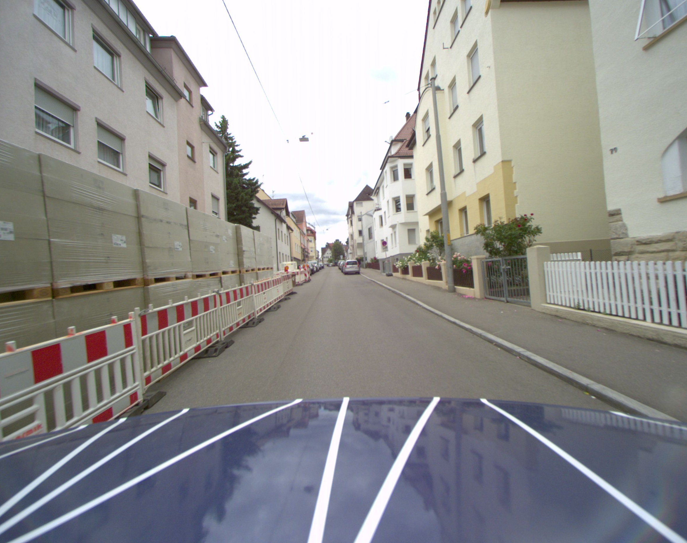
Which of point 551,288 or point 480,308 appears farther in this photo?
point 480,308

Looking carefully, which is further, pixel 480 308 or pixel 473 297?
pixel 473 297

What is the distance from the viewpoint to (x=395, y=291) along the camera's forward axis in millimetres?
12567

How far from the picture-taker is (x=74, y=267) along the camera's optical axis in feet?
9.13

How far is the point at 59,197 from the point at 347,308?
766cm

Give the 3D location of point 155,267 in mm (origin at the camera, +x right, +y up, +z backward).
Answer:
(-2774, 54, -4001)

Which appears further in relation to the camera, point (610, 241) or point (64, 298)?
point (610, 241)

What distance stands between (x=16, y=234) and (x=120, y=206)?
1323 millimetres

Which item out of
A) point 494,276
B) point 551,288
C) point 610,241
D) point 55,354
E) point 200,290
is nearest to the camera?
point 55,354

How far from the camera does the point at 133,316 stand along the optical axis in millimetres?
3615

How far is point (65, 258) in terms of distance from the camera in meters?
2.72

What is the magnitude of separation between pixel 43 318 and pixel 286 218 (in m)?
36.9

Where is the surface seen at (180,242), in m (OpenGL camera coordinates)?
(-2.85, 0.52, -4.72)

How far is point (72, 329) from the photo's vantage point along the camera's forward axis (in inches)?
109

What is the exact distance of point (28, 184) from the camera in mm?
2409

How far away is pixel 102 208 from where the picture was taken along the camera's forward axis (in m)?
3.18

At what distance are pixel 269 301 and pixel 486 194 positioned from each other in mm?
9708

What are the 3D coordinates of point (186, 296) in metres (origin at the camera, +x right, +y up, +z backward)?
(-2.74, -0.43, -4.73)

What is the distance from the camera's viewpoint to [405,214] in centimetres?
2603

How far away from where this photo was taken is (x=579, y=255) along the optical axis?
391 inches

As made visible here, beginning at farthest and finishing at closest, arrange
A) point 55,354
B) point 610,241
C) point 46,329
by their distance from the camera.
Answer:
point 610,241 → point 46,329 → point 55,354

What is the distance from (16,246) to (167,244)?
6.84 ft

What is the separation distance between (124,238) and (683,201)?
363 inches
